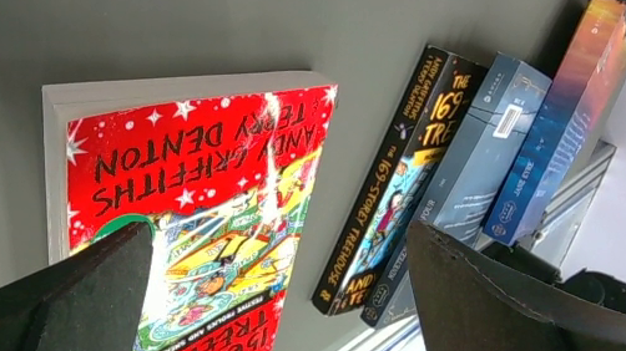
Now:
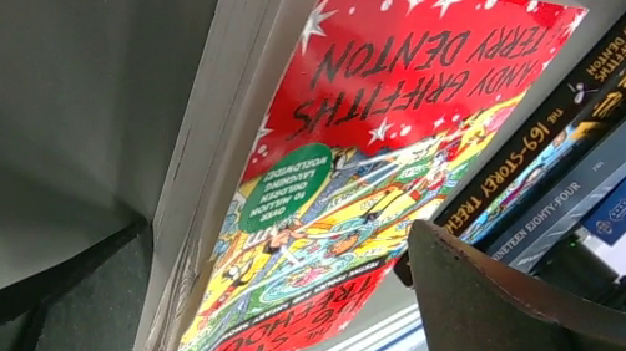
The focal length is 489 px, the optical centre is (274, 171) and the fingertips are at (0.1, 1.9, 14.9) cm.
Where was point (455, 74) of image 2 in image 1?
[231, 149]
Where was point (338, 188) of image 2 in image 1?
[173, 242]
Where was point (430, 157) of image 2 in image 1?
[255, 207]
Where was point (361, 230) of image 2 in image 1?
[222, 272]
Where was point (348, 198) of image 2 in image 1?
[189, 248]
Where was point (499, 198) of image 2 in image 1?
[372, 225]
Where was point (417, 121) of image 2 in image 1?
[218, 185]
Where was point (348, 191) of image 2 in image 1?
[184, 243]
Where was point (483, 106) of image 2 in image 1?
[281, 164]
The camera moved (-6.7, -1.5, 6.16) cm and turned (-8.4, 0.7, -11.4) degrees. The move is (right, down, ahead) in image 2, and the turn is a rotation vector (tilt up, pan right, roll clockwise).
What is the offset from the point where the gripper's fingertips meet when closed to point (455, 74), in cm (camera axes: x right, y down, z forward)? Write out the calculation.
In image 1: (231, 149)
Lens distortion: small
Corrected for the turn = (231, 149) rotated by (8.4, -0.7, 11.4) degrees = (237, 68)
Parallax in x = 237 - 455 = -218 px
Pixels from centre = 237 - 274 = -37 px
Depth = (focal length · move right - pixels from centre · move ahead) / parallax = (489 · (-6.7) - (-37) · 6.16) / (-218) = (-3276.3 - (-227.92)) / (-218) = -3048.38 / (-218) = 14.0 cm
Right of the camera = (x - centre x) · depth / focal length = (455 - 274) · 14.0 / 489 = 5.2 cm
Down from the camera = (y - centre y) · depth / focal length = (74 - 171) · 14.0 / 489 = -2.8 cm
Offset = (right, down, depth) - fingertips = (5.2, -2.8, 14.0) - (0.1, 1.9, 14.9) = (5.1, -4.7, -0.9) cm
Between the fingers? no
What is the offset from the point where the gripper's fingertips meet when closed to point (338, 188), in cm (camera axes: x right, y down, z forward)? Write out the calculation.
In image 1: (173, 242)
Lens distortion: small
Corrected for the turn = (173, 242) rotated by (8.4, -0.7, 11.4) degrees = (163, 149)
Parallax in x = 163 - 338 = -175 px
Pixels from centre = 163 - 274 = -111 px
Depth = (focal length · move right - pixels from centre · move ahead) / parallax = (489 · (-6.7) - (-111) · 6.16) / (-175) = (-3276.3 - (-683.76)) / (-175) = -2592.54 / (-175) = 14.8 cm
Right of the camera = (x - centre x) · depth / focal length = (338 - 274) · 14.8 / 489 = 1.9 cm
Down from the camera = (y - centre y) · depth / focal length = (188 - 171) · 14.8 / 489 = 0.5 cm
Offset = (right, down, depth) - fingertips = (1.9, 0.5, 14.8) - (0.1, 1.9, 14.9) = (1.8, -1.4, -0.1) cm
Between the fingers? maybe
